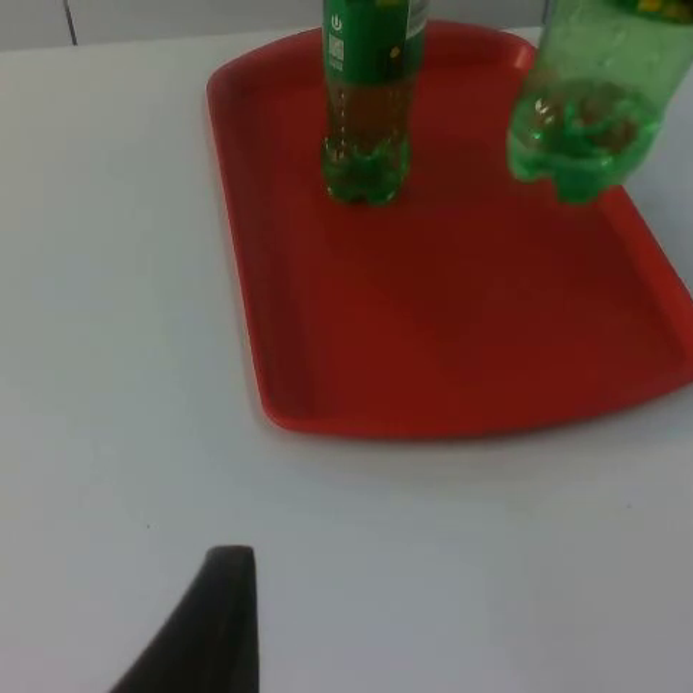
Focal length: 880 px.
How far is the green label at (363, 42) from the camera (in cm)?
49.8
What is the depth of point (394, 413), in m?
0.48
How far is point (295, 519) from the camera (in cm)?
44.2
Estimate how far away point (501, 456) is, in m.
0.46
